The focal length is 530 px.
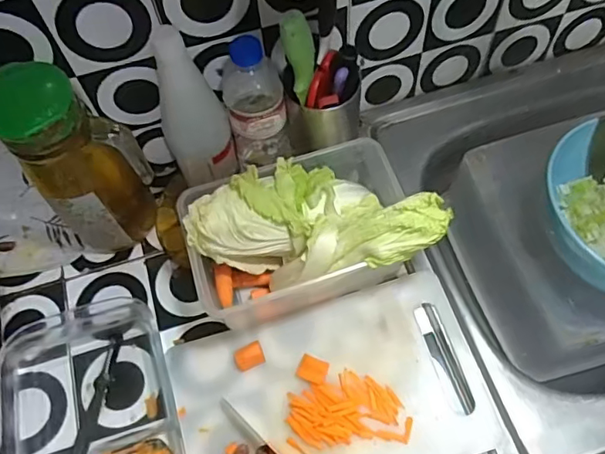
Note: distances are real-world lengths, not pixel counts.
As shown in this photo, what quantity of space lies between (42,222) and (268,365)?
350mm

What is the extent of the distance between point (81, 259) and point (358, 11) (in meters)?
0.439

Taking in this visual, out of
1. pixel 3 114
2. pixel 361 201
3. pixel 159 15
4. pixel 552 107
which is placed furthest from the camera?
pixel 552 107

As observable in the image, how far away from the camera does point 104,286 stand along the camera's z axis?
0.645m

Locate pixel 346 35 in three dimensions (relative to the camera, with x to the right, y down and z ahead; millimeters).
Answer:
(50, -218, 609)

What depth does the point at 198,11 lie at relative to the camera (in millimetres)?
530

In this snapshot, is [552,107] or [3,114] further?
[552,107]

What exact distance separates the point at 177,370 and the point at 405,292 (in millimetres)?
272

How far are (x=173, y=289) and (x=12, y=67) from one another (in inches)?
11.39

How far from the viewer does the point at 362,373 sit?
568mm

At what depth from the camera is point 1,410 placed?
1.778 feet

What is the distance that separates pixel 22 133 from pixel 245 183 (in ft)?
0.677

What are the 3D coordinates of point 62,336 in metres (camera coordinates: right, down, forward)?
(-0.277, 0.126, 0.615)

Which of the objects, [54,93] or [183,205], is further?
[183,205]

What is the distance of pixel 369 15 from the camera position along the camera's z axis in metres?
0.602

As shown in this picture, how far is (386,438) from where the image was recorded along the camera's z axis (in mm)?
540

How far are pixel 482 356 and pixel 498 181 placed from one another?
20.9cm

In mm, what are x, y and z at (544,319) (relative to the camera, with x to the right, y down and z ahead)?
(258, 98, 570)

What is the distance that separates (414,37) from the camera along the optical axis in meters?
0.646

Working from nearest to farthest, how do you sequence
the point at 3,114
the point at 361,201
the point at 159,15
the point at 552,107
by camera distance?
1. the point at 3,114
2. the point at 159,15
3. the point at 361,201
4. the point at 552,107

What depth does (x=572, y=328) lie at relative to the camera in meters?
0.554

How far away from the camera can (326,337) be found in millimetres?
592

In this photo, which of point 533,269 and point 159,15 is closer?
point 159,15
